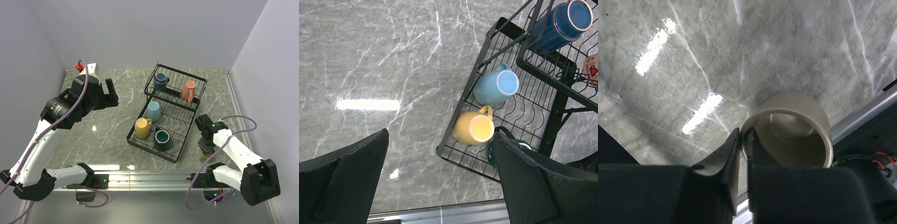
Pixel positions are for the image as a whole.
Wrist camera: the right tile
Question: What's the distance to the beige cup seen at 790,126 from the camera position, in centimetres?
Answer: Around 18.1 centimetres.

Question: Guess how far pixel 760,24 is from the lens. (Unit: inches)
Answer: Estimated at 5.4 inches.

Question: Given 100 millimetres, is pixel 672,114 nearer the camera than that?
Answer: Nope

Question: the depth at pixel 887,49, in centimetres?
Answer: The camera is 15.6 centimetres from pixel 887,49.

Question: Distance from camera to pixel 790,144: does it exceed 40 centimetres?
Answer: Nope

